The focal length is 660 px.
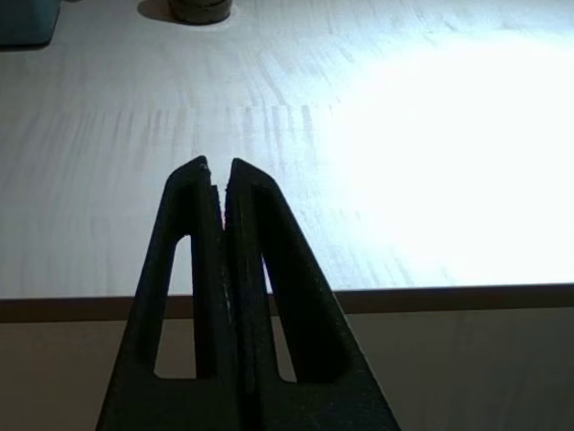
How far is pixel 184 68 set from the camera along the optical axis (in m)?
0.572

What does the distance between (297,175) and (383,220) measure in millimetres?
67

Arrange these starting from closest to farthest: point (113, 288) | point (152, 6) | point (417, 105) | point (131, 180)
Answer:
point (113, 288)
point (131, 180)
point (417, 105)
point (152, 6)

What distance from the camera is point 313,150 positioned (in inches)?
19.21

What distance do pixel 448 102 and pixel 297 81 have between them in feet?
0.395

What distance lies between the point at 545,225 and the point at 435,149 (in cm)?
9.4

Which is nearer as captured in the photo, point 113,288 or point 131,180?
point 113,288

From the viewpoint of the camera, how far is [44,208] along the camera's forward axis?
16.24 inches

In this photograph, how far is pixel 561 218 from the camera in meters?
0.451

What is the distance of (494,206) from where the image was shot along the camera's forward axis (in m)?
0.455

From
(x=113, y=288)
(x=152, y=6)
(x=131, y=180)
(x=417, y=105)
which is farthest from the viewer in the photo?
(x=152, y=6)

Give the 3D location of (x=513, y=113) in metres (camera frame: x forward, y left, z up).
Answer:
(0.551, -0.170, 0.079)

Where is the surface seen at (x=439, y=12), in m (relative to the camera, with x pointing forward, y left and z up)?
(0.698, -0.148, 0.203)

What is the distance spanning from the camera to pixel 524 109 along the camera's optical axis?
0.558 metres

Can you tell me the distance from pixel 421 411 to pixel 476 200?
0.142 metres

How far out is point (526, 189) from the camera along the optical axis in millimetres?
472

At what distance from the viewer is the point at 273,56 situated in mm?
600

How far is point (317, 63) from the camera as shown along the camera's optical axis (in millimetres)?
595

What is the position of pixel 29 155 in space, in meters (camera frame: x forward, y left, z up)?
(0.455, 0.186, 0.044)

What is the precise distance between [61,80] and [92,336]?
262 millimetres

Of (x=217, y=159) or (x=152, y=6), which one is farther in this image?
(x=152, y=6)

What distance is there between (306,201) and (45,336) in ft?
0.610

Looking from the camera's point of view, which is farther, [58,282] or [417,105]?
[417,105]
